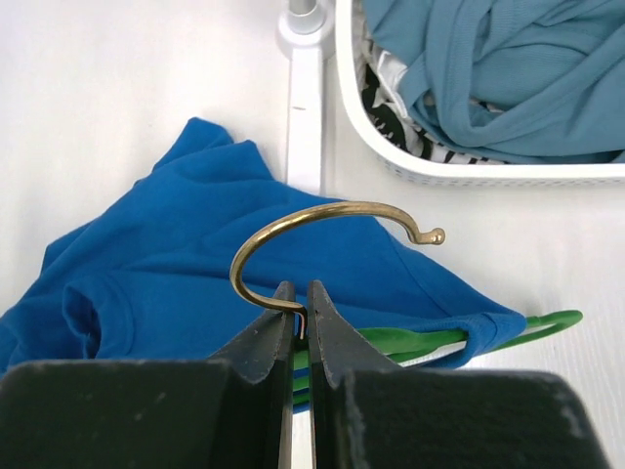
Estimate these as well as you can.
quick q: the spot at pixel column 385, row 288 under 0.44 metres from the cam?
Yep.

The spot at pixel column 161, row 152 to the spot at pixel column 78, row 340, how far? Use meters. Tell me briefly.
approx 0.181 metres

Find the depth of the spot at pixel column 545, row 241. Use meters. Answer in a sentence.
The camera is 0.316 metres from the spot at pixel column 545, row 241.

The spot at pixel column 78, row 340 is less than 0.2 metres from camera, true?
Nope.

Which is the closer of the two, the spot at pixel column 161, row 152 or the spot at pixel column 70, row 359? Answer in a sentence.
That would be the spot at pixel column 70, row 359.

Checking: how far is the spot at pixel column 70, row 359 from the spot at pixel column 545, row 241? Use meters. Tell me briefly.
~0.399 metres

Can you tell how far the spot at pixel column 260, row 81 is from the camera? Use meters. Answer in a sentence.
That's 0.373 metres.

